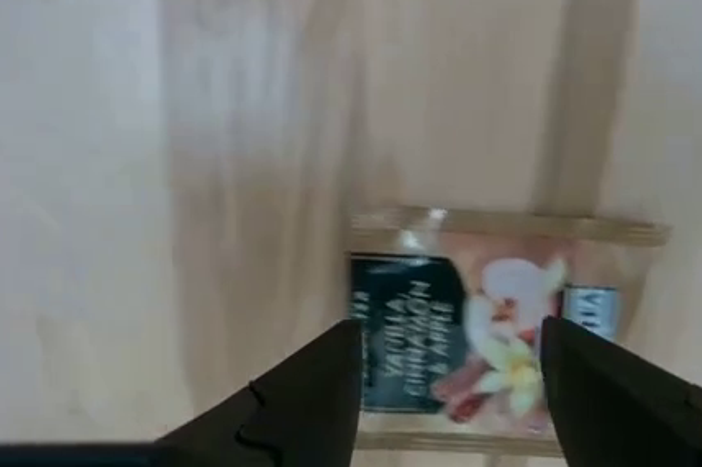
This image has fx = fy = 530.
(1) Give the depth of the tea sachet at [483, 346] relative to the camera.
A) 6 inches B) 4 inches C) 2 inches
Solution: A) 6 inches
